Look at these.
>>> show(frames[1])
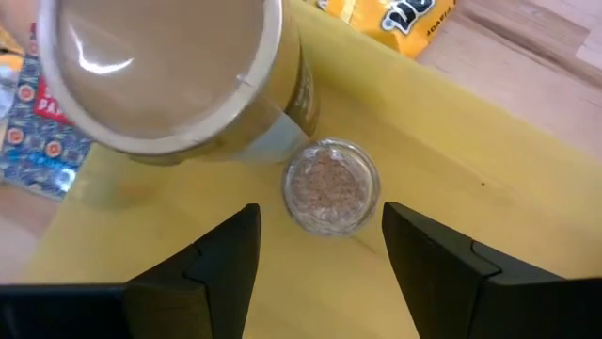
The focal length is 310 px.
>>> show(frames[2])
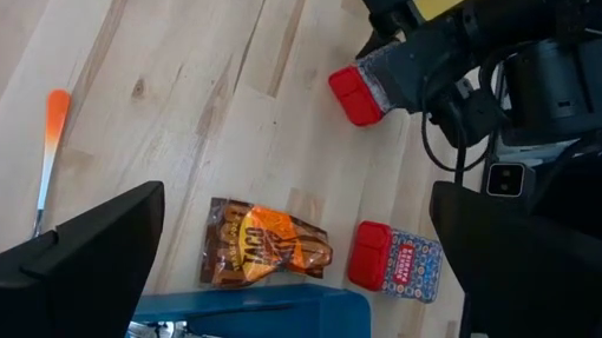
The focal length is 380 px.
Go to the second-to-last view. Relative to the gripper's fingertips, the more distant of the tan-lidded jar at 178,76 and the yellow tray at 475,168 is the yellow tray.
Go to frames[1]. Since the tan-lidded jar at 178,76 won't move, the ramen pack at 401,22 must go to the left in the image to meet it.
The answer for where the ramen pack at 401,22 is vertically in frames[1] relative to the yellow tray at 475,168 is up.
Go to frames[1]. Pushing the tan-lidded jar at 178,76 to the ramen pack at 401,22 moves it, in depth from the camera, farther
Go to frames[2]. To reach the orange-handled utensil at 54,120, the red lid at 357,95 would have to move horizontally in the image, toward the left.
